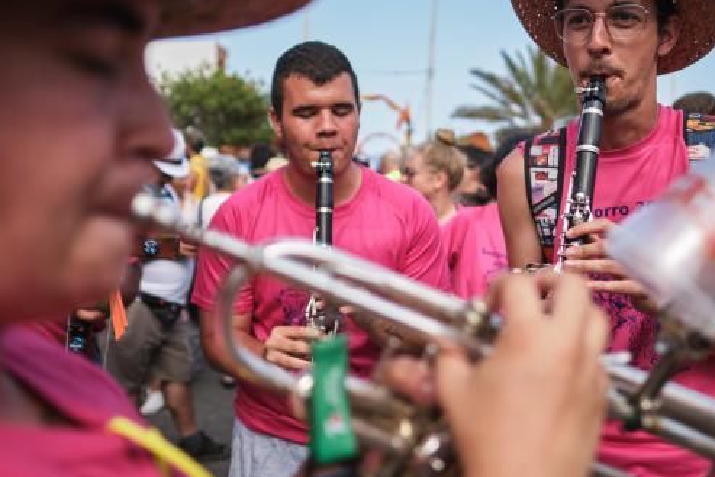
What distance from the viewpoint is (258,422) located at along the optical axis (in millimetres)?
3561

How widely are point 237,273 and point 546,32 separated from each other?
257 cm

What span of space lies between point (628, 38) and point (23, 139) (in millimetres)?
2323

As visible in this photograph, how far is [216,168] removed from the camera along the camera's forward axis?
9.77 metres

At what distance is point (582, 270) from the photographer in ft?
7.74

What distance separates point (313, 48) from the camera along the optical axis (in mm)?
3793

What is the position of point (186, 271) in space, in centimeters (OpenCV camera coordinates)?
(-151, 30, 709)

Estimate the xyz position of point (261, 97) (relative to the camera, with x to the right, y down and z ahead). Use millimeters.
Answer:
(-5556, -8264, 45964)

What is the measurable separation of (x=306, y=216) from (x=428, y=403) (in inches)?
97.9

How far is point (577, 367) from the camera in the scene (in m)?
1.13

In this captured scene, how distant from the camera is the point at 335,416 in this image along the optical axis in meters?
1.22

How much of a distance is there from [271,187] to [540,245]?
56.2 inches

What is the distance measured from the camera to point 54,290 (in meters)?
1.02

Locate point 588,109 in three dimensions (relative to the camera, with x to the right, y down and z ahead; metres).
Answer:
(0.81, -0.45, 2.65)

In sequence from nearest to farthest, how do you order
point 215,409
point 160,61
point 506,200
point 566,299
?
point 566,299 < point 506,200 < point 215,409 < point 160,61

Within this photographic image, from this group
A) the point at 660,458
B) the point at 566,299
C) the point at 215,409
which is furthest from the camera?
the point at 215,409

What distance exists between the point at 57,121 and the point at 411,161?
6.63 m

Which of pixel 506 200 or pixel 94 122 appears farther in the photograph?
pixel 506 200

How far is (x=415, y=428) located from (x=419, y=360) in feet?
0.41

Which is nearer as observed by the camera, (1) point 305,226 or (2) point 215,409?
(1) point 305,226

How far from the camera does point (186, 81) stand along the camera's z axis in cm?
4476

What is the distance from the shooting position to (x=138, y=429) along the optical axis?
4.25 ft

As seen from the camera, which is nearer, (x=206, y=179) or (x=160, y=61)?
(x=206, y=179)
